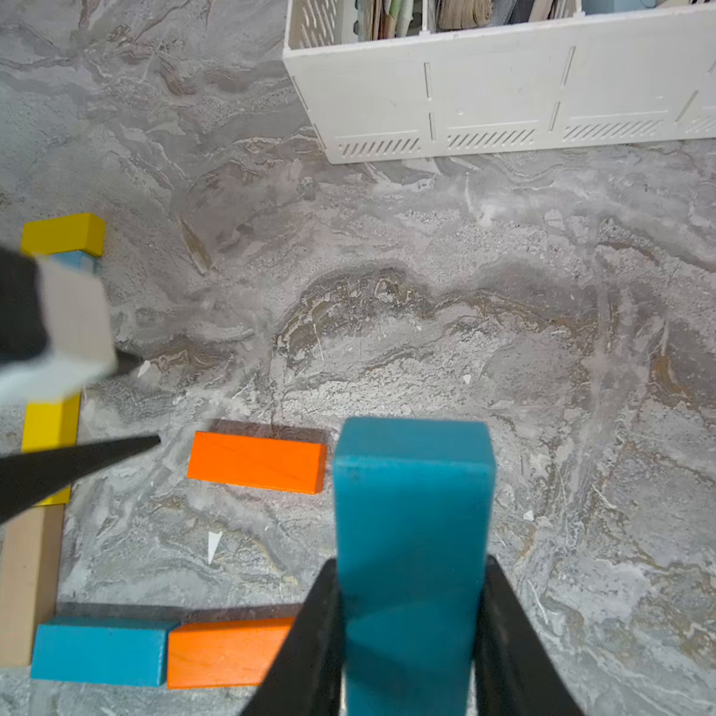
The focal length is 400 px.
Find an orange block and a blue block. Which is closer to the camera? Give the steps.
Orange block: pixel (269, 463), depth ≈ 26.1 cm
Blue block: pixel (412, 468), depth ≈ 7.1 cm
Compare the depths: 7.1 < 26.1
Answer: blue block
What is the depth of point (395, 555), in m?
0.076
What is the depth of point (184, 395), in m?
0.295
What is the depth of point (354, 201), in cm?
31.2
